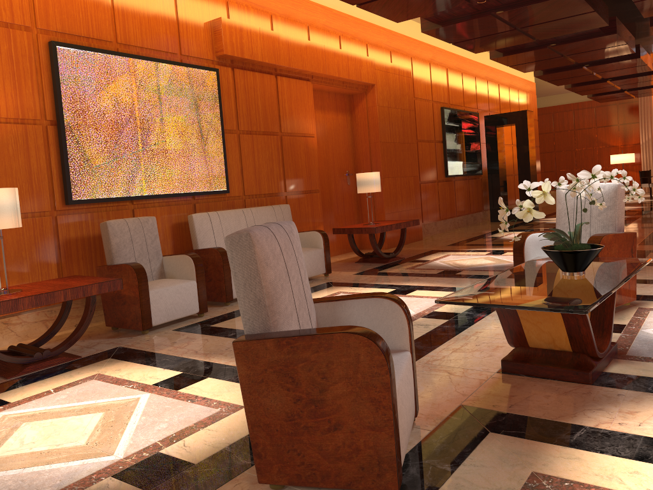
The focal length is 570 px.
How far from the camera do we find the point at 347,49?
8.91m

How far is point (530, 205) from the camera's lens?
10.6 ft

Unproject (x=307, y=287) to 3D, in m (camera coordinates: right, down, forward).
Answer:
(-0.08, 0.29, 2.49)

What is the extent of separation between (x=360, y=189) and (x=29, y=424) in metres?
5.56

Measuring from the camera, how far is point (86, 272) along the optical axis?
5.25m

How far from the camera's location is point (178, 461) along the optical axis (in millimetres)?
2376

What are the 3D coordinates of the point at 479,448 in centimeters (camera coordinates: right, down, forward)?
(62, 91, 228)

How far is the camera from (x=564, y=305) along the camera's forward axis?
2.53 m

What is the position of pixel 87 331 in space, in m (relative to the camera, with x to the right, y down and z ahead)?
(-2.12, 0.97, 5.01)

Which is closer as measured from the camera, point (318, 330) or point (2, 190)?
point (318, 330)

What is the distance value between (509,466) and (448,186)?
10.1 m

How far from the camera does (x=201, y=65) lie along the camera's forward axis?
21.2 ft

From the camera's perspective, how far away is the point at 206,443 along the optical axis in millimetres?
2534

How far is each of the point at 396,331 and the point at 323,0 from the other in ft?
23.4

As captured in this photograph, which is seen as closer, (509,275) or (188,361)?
(509,275)

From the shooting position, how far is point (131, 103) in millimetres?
5623

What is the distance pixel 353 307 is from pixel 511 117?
11.4 meters

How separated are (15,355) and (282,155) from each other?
167 inches

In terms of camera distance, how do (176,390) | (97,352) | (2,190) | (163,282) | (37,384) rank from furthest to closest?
(163,282) > (97,352) > (2,190) > (37,384) > (176,390)

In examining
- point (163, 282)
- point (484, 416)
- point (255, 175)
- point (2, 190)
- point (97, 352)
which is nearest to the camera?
point (484, 416)

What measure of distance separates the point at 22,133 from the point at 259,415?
12.9ft

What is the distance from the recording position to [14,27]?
4.80 m
